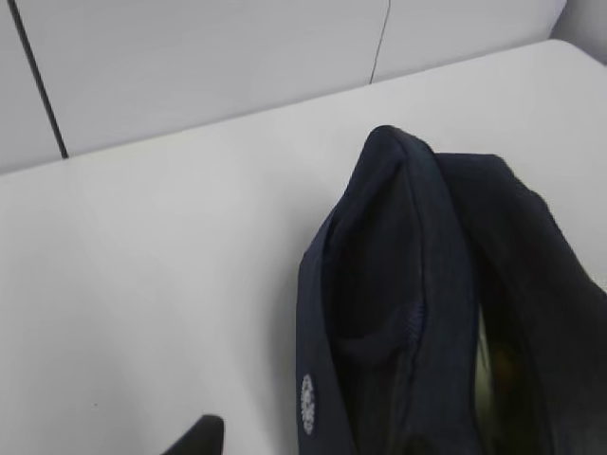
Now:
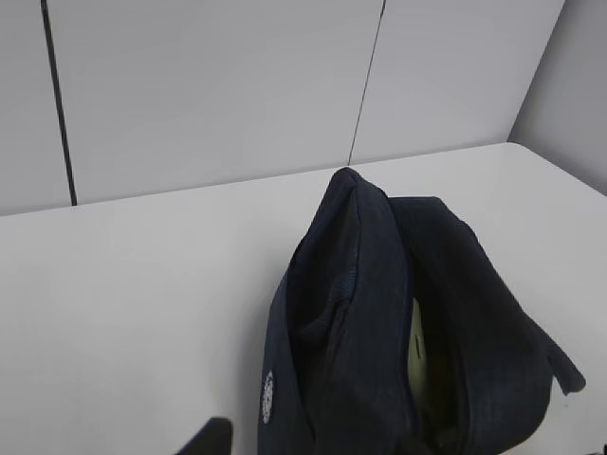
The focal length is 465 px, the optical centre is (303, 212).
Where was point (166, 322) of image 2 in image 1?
[187, 297]
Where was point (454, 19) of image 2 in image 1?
out of view
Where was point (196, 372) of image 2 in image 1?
[227, 353]
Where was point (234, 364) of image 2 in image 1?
[267, 341]
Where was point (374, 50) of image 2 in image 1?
out of view
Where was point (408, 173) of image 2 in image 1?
[440, 90]
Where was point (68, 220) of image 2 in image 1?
[61, 176]
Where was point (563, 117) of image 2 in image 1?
out of view
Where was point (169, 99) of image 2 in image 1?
[157, 24]
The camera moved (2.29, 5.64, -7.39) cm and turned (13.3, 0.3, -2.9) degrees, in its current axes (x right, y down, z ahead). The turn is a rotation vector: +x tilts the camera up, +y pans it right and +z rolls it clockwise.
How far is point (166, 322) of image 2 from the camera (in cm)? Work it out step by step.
In image 1: (187, 297)
Lens distortion: small
Corrected for the turn = (187, 297) rotated by (-13.3, -0.3, 2.9) degrees = (169, 409)
Shift in y = 409 - 322 = 87 px
Pixels from centre = 409 - 212 = 197 px
Depth = (focal length * move down - pixels from centre * move ahead) / shift = (465 * 5.64 - 197 * (-7.39)) / 87 = (2622.6 - (-1455.83)) / 87 = 4078.43 / 87 = 46.9 cm
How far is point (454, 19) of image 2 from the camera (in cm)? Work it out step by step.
In image 1: out of view, so can't triangulate
Estimated depth ~ 68.0 cm
